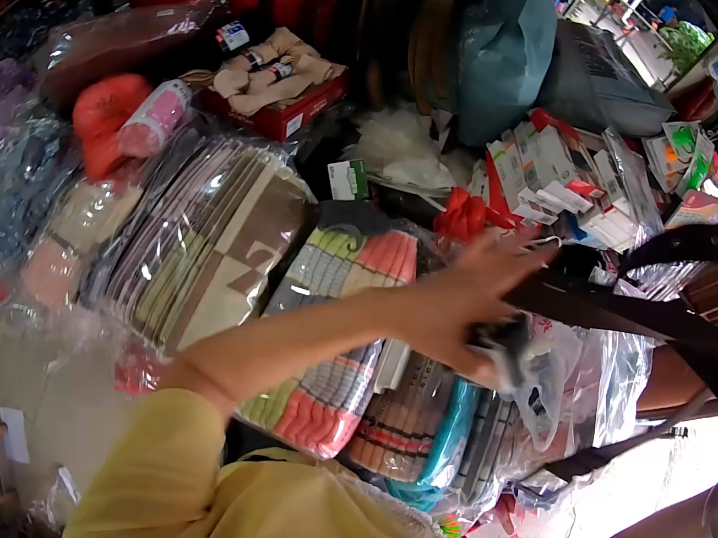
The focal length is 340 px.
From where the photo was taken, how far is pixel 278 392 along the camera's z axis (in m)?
0.407

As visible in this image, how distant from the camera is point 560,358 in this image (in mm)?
491

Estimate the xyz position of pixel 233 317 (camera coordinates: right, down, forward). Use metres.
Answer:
(-0.171, 0.066, 0.436)

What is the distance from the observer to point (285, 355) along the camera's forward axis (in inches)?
11.42

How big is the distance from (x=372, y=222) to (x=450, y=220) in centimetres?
23.2

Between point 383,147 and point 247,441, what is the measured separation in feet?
2.288

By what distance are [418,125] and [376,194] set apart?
0.284 meters

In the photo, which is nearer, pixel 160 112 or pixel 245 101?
pixel 160 112

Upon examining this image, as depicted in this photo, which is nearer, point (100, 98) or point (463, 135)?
point (100, 98)

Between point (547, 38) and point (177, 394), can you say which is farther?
point (547, 38)

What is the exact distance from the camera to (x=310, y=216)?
52.8 cm

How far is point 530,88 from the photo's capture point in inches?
20.15

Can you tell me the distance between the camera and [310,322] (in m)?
0.288

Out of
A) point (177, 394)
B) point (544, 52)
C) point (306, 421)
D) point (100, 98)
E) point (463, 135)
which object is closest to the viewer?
point (177, 394)

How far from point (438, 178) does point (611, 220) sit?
0.408 meters

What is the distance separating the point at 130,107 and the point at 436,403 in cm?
73.6

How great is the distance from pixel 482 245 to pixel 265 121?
425mm

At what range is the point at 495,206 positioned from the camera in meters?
0.675

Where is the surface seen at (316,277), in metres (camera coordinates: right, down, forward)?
(-0.061, 0.012, 0.477)

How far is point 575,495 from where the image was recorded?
497mm

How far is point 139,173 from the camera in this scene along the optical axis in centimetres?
46.7

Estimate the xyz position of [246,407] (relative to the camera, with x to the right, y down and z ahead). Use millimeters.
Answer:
(-144, 178, 391)

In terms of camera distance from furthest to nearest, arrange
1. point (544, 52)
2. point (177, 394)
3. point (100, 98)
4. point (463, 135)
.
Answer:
point (463, 135)
point (544, 52)
point (100, 98)
point (177, 394)
